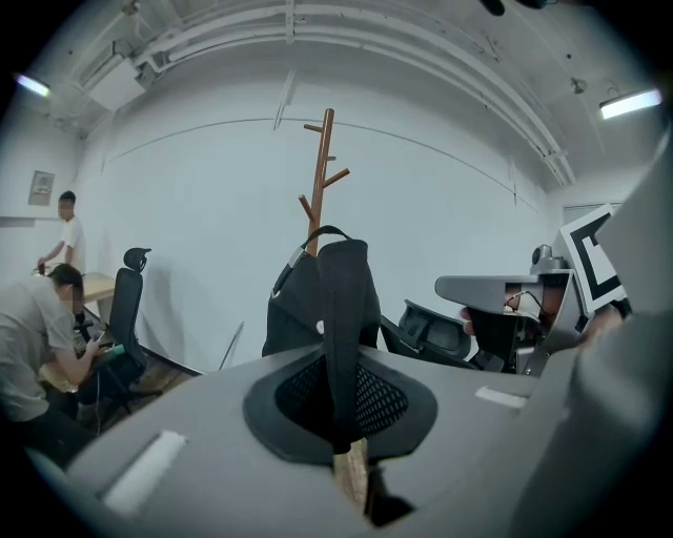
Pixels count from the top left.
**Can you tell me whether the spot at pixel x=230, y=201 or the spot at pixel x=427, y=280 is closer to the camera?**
The spot at pixel x=230, y=201, it seems.

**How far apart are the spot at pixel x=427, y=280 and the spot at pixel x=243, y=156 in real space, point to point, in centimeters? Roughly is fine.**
That's roughly 156 centimeters.

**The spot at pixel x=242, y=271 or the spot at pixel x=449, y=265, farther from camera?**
The spot at pixel x=449, y=265 is farther.

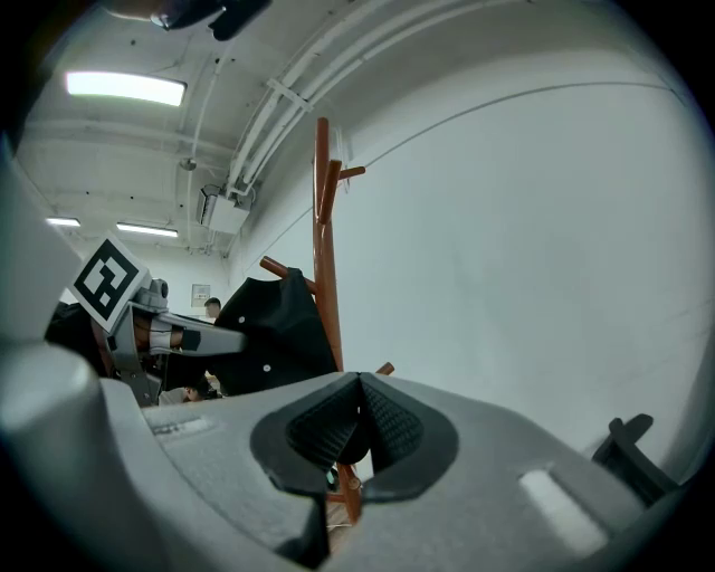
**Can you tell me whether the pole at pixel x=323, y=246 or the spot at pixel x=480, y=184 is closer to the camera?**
The pole at pixel x=323, y=246, it seems.

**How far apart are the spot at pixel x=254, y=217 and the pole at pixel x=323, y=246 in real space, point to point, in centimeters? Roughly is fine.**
That's roughly 280 centimeters.

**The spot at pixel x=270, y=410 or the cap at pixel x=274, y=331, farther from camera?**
The cap at pixel x=274, y=331 is farther.

